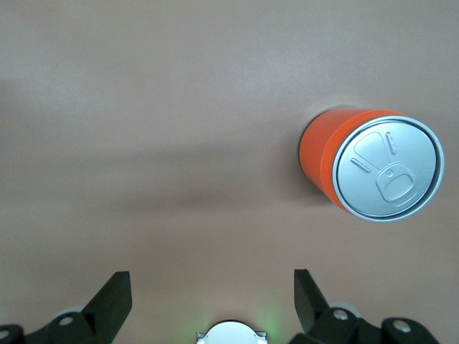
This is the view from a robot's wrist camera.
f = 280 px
### How deep is the can relative to the fingertips, in the gripper's pointing direction? [inches]
9.7 in

### What planar nudge makes the fingers point straight at the can? [inches]
8.9 in to the right; 1.9 in up

